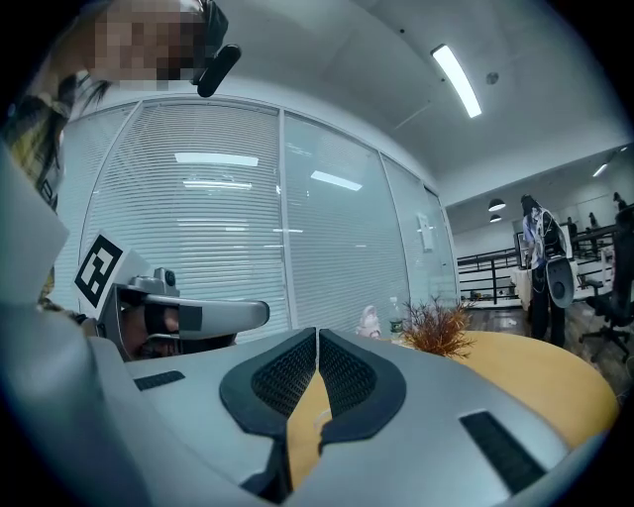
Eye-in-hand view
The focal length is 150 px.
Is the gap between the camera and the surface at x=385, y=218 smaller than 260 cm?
Yes
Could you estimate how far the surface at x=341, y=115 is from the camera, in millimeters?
1233 mm
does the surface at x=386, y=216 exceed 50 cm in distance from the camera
Yes
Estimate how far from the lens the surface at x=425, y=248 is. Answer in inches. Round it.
61 in
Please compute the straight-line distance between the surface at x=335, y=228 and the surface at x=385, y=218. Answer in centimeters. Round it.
58 cm
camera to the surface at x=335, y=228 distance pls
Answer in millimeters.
908 mm
